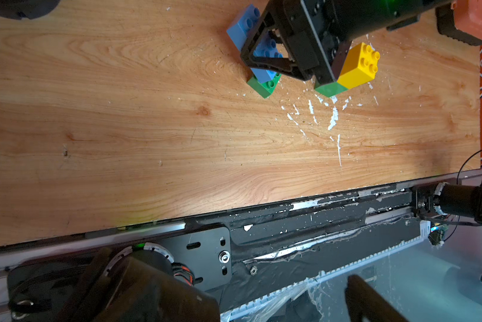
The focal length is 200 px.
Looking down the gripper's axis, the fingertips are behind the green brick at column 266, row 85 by 20.3 centimetres.
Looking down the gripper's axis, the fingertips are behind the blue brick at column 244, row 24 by 19.5 centimetres.
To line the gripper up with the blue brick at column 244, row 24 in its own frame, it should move 0.6 centimetres left and 12.4 centimetres up.
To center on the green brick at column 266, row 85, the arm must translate right.
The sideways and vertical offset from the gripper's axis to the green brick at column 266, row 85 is 2.0 centimetres right and 6.6 centimetres up.
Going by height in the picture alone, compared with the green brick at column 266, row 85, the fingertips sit lower.
